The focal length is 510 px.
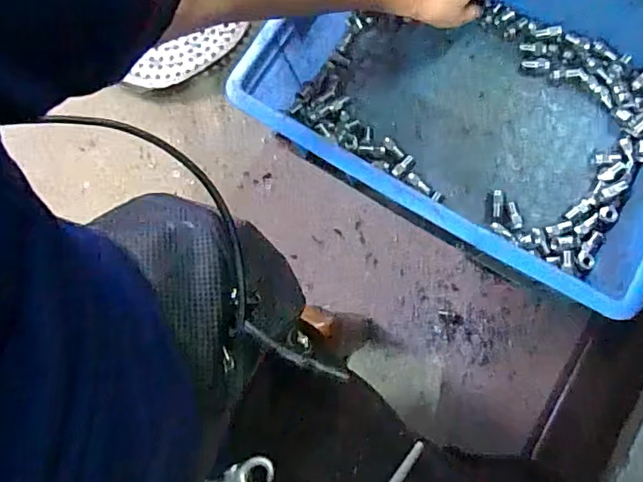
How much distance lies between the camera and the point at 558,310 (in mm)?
837

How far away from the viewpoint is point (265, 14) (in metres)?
0.402

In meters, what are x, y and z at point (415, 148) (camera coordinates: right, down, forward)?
(0.106, -0.103, 0.557)

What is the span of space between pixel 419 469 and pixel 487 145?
0.328 meters

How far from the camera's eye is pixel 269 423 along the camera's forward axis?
1.395ft

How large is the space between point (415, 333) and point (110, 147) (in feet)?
2.252

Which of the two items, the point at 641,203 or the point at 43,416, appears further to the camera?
the point at 641,203

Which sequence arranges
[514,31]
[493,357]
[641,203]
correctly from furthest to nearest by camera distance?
[493,357] → [514,31] → [641,203]

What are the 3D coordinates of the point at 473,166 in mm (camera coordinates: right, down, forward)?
(168, -82, 543)

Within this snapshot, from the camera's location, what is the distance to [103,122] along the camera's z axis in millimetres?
361

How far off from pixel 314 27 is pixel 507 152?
247 millimetres

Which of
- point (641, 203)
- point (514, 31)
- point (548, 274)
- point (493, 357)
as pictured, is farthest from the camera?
point (493, 357)

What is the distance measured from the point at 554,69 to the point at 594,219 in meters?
0.176

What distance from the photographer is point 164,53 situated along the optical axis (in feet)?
3.385

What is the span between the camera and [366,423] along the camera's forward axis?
1.357 ft

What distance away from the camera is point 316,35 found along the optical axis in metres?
0.529

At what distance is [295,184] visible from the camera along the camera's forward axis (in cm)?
96.3

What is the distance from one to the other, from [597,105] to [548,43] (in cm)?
9.0

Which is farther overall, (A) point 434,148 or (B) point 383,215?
(B) point 383,215

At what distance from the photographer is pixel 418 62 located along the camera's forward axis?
577 millimetres

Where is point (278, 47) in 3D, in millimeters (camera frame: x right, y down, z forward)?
(-40, -185, 481)

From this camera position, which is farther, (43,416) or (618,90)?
(618,90)

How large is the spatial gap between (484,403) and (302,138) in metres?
0.612
